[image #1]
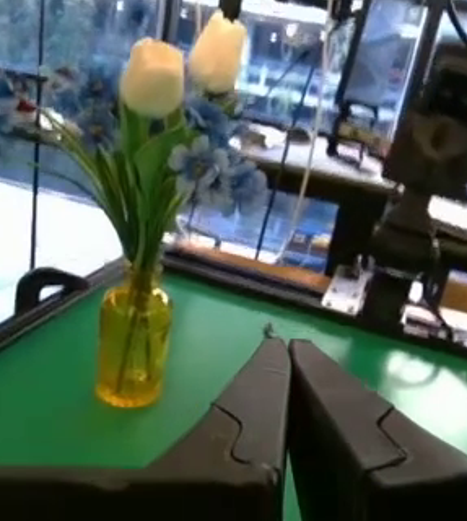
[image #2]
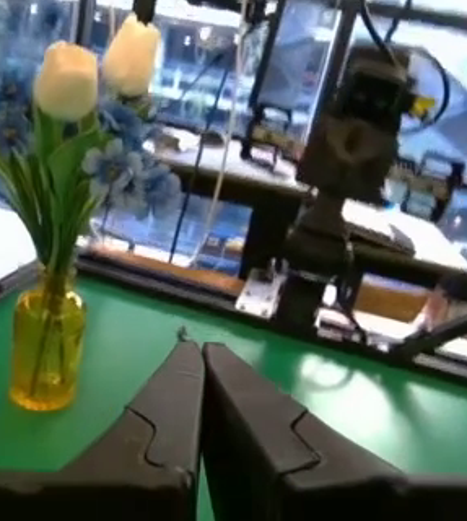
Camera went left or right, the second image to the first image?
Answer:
Left.
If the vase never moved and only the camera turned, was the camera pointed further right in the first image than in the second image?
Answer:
No.
